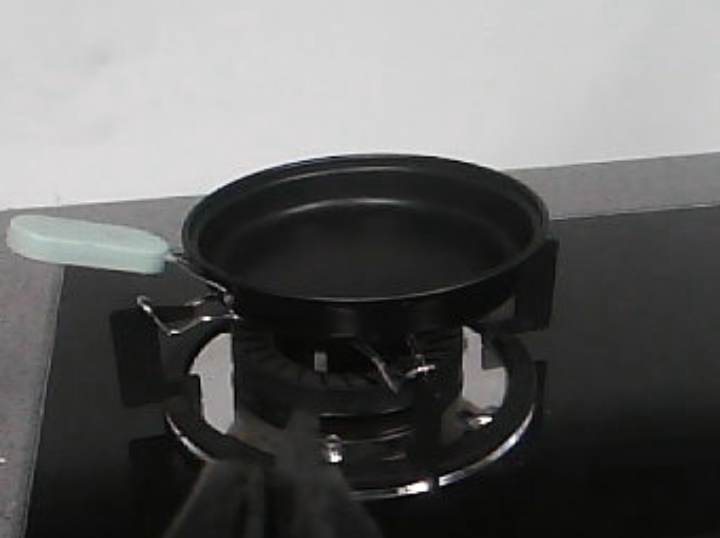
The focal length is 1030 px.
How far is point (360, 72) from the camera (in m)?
0.72
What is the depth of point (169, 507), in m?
0.43
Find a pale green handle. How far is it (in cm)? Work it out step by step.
Location: (53, 241)
Edges: (9, 234), (169, 254)
Apparent size = sqrt((169 - 9)**2 + (254 - 234)**2) = 161 px
Actual size ~ 6.4 cm
Depth = focal length * actual size / apparent size = 1030 * 6.4 / 161 = 40.9 cm
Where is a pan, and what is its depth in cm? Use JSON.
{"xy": [353, 243], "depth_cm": 51.9}
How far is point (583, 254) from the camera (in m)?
0.63
